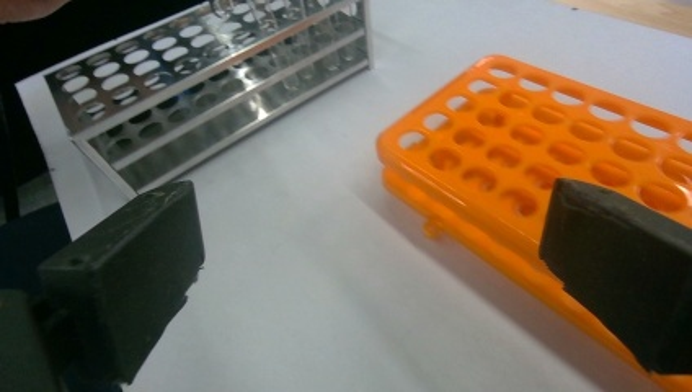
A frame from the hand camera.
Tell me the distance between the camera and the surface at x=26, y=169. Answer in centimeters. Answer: 115.9 centimetres
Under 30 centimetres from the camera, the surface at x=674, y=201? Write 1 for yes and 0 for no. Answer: 1
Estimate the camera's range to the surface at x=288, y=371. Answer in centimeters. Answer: 18.4 centimetres
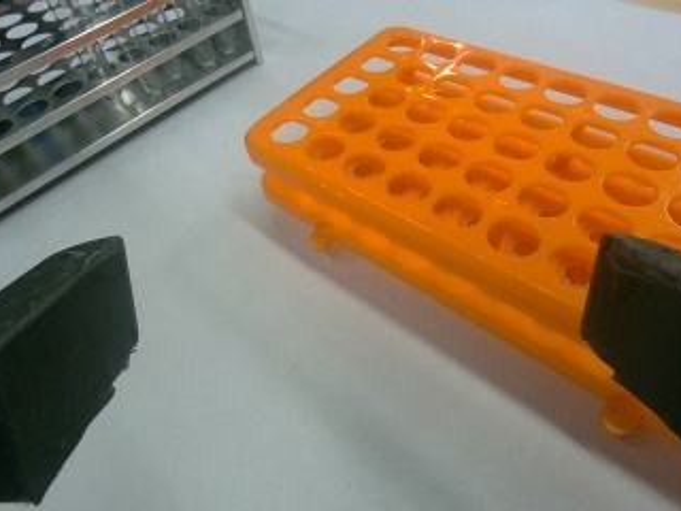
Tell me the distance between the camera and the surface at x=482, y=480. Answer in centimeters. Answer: 16.2 centimetres
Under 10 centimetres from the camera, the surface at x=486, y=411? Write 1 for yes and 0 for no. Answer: 0
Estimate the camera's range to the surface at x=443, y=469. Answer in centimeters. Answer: 16.5 centimetres
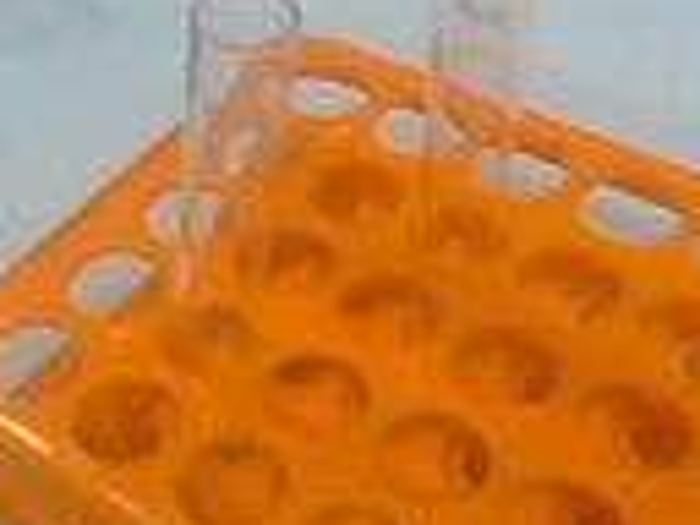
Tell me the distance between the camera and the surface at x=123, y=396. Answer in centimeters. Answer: 19.9 centimetres
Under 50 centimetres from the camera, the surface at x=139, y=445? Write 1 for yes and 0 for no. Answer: 1
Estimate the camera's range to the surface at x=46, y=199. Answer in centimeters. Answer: 30.1 centimetres
